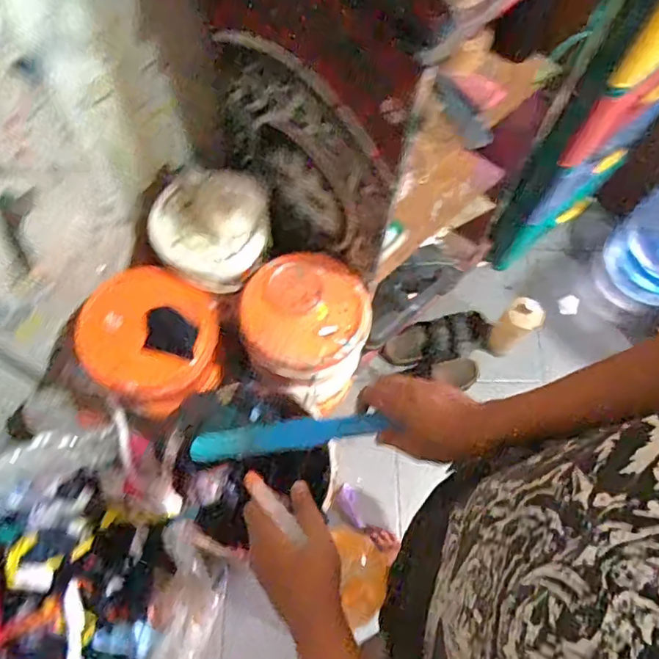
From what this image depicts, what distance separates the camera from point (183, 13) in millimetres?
780

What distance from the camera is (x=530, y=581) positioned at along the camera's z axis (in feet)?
0.918

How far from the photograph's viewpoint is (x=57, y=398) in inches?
43.00

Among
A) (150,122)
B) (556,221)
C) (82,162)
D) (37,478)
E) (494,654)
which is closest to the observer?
(494,654)

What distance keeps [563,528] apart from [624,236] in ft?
4.728

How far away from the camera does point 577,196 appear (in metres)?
1.418

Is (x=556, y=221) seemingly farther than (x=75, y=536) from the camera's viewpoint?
Yes

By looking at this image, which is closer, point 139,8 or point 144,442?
point 139,8

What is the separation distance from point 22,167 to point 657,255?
4.851 ft

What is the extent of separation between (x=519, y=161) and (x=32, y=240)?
0.983 metres

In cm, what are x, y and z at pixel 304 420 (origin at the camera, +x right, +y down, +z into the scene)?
(-4.9, 18.2, 110.8)

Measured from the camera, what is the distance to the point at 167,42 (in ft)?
2.648

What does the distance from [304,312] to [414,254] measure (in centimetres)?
49.6

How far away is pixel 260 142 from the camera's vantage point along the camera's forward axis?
90.4cm

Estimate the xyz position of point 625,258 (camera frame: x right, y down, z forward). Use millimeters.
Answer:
(812, -194, 1515)

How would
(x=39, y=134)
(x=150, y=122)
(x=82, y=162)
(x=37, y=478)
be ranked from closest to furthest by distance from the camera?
(x=39, y=134), (x=82, y=162), (x=150, y=122), (x=37, y=478)

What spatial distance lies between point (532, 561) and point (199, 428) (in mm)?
879

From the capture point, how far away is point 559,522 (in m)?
0.287

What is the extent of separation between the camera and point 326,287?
98.1cm

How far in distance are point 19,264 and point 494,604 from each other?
81.8 cm

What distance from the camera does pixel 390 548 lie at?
1.270 m

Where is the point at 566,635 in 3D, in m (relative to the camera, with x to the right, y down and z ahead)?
(0.107, 0.138, 0.250)

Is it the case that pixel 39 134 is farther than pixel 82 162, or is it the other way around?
pixel 82 162
